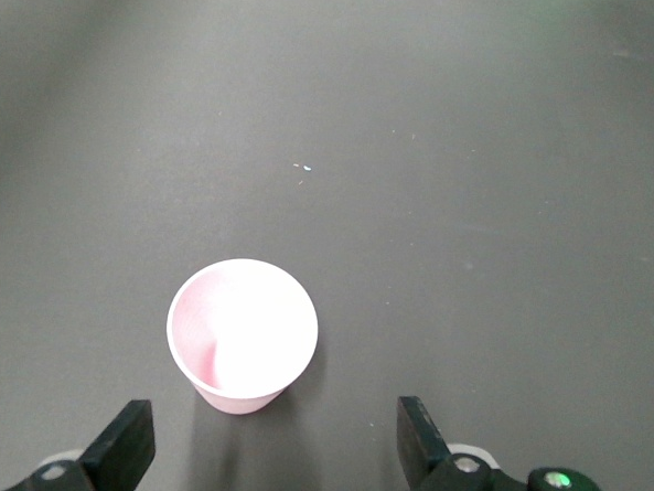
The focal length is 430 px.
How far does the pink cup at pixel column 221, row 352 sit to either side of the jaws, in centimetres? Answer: From here, 4.5 centimetres left.
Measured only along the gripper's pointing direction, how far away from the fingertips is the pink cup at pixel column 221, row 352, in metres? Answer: Approximately 0.119 metres.
